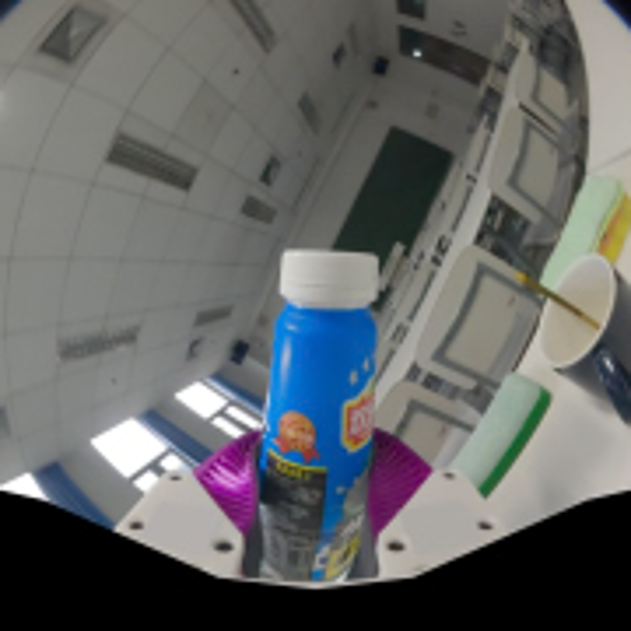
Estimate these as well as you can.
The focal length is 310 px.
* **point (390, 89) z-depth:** 6.4 m
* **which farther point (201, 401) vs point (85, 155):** point (201, 401)
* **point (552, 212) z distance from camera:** 0.9 m
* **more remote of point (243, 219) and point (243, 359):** point (243, 359)
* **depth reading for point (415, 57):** 5.5 m
